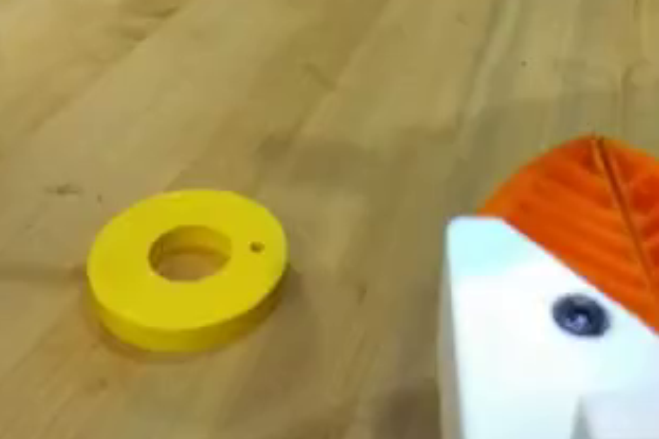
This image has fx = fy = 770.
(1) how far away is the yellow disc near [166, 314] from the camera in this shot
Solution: 32.5 cm
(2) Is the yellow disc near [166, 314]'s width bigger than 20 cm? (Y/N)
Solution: N
